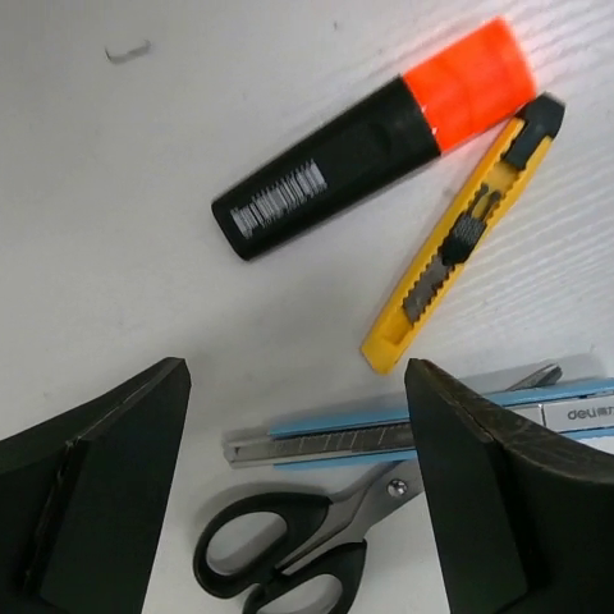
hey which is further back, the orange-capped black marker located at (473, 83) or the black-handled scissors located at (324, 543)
The black-handled scissors, I'd say.
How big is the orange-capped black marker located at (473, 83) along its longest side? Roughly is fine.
around 105 mm
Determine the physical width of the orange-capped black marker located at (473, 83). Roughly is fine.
26 mm
